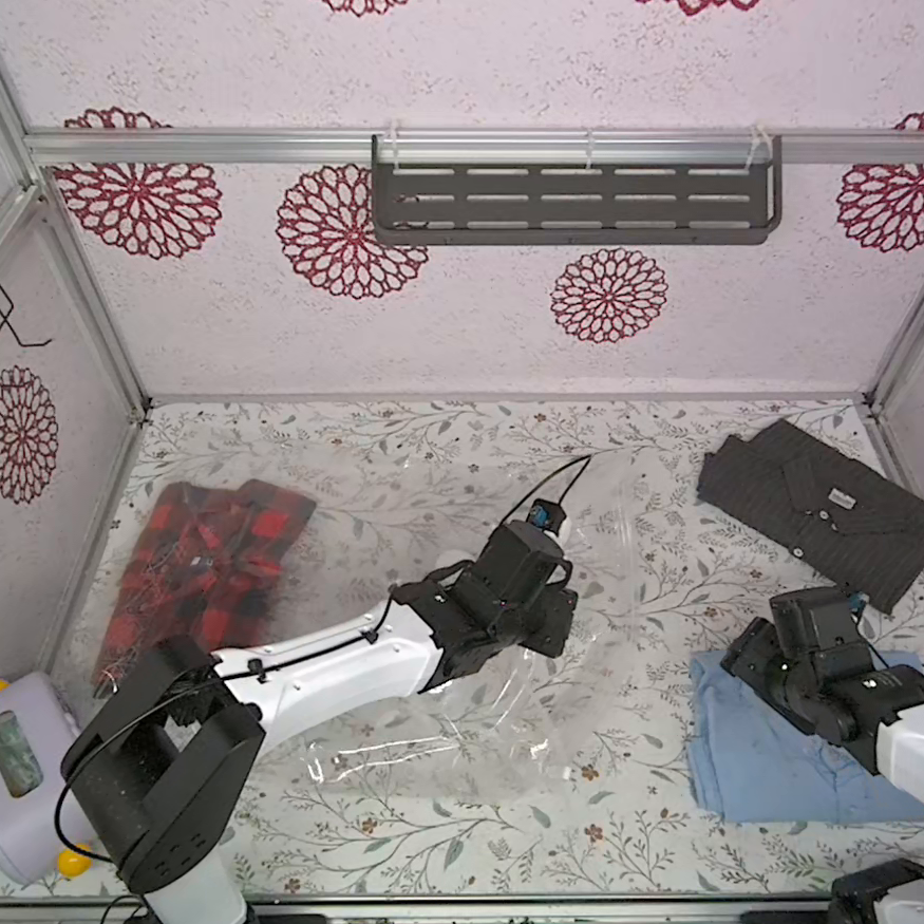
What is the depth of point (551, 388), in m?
1.272
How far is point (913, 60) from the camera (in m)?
0.888
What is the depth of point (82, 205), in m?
1.015
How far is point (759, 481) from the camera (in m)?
1.121
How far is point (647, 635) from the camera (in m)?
0.982
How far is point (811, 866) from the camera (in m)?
0.812
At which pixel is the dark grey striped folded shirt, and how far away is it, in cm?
(807, 495), 109.3 cm
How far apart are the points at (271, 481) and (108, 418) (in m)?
0.304
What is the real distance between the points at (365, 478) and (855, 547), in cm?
67.4
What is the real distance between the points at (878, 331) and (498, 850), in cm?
91.5
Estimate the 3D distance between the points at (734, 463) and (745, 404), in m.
0.140
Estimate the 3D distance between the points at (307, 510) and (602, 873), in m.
0.587
